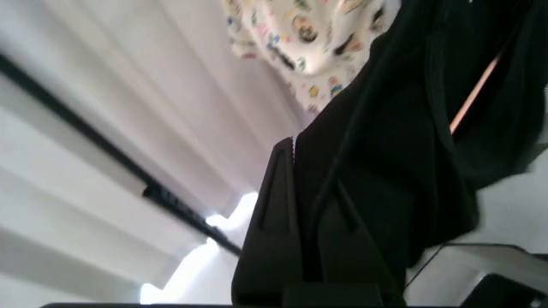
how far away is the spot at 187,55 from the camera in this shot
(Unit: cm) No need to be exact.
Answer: 85
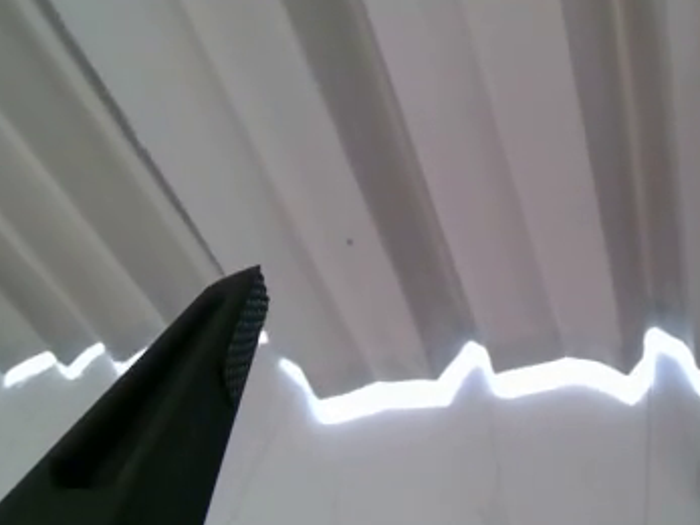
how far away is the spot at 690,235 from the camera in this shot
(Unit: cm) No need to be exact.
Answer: 101
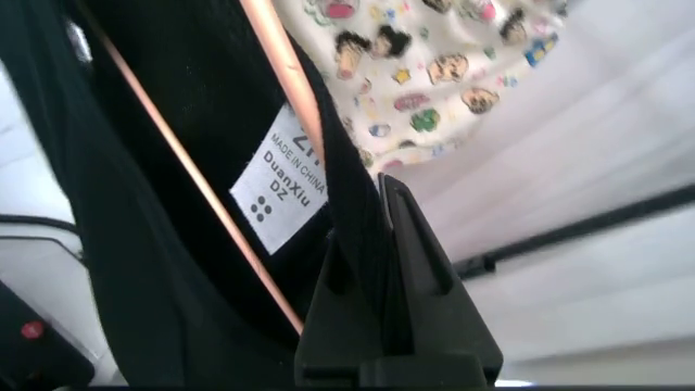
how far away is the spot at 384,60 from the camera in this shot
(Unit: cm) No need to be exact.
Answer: 44
